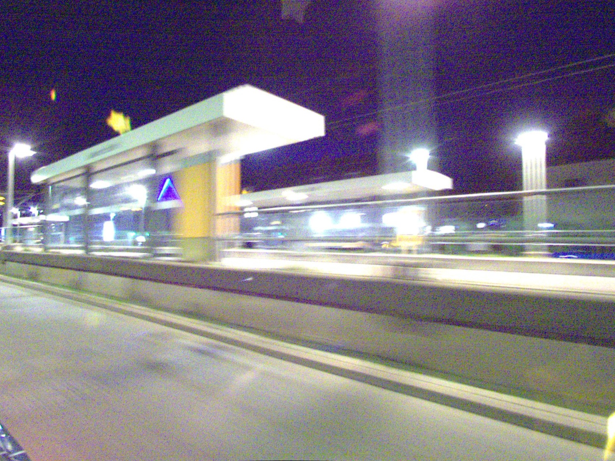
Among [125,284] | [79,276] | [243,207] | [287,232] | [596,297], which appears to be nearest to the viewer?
[596,297]

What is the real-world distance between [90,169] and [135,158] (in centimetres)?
283

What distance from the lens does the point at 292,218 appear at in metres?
5.52

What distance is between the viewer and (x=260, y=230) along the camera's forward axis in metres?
6.14

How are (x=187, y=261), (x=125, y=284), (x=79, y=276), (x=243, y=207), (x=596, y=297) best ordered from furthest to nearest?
1. (x=79, y=276)
2. (x=125, y=284)
3. (x=187, y=261)
4. (x=243, y=207)
5. (x=596, y=297)

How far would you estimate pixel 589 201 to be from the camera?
23.3 m

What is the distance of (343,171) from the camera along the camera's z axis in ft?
139

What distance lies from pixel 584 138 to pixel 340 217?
72.6 feet

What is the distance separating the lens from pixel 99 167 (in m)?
10.8

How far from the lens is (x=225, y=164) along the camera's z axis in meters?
6.81

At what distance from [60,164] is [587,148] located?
27886mm

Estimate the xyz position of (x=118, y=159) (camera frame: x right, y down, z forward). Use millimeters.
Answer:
(-4968, -1824, 9861)

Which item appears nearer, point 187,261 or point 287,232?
point 287,232

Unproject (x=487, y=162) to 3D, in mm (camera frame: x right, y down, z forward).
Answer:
(22636, -8362, 49480)

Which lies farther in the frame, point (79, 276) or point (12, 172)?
point (12, 172)

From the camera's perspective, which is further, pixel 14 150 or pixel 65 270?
pixel 14 150

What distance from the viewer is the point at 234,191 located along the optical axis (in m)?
52.4

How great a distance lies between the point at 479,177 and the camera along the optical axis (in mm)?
48771

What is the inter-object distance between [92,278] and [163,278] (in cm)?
347

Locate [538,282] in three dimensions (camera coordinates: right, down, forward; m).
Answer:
(2.09, 0.46, 3.57)

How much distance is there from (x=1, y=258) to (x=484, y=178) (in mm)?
48882

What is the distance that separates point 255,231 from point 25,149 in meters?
14.6

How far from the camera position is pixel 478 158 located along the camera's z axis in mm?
49708
